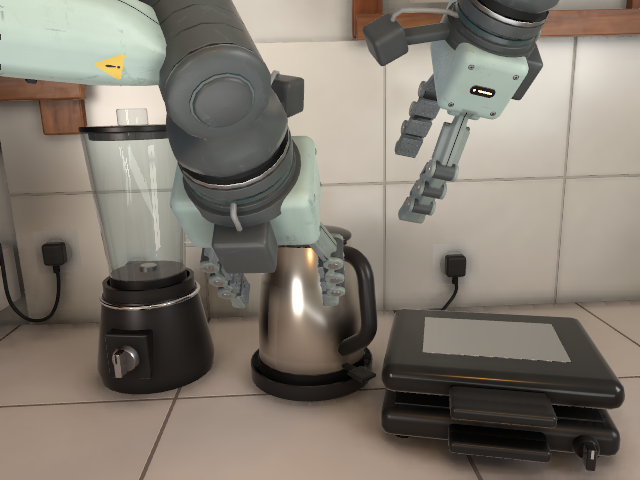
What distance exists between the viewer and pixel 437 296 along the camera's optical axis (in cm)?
100.4

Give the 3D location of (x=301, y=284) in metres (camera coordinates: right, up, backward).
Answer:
(-0.024, -0.057, -0.679)

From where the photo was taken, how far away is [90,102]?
89.6cm

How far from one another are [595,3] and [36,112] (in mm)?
967

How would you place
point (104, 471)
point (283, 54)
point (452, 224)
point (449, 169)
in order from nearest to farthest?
point (449, 169) < point (104, 471) < point (283, 54) < point (452, 224)

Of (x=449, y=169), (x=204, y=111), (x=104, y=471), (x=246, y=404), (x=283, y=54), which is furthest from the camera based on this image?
(x=283, y=54)

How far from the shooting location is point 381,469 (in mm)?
559

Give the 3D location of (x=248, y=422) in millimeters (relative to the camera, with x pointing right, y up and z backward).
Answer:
(-88, -224, -651)

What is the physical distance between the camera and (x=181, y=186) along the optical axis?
1.001 ft

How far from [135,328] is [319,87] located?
1.619ft

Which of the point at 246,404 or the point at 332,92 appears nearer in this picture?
the point at 246,404

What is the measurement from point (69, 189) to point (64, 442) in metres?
0.468

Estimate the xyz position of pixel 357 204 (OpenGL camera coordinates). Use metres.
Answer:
(0.068, 0.064, -0.957)

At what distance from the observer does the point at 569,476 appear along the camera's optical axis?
1.773ft

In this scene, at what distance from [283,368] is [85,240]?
47.6cm

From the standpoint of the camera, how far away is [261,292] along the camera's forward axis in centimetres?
72.8

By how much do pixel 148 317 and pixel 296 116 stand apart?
1.386ft

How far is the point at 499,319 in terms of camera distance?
70.5cm

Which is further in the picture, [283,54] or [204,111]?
[283,54]

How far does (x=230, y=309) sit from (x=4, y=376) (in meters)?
0.371

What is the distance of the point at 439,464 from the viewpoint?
1.851ft

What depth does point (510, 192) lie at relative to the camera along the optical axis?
964 mm

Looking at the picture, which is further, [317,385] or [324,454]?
[317,385]
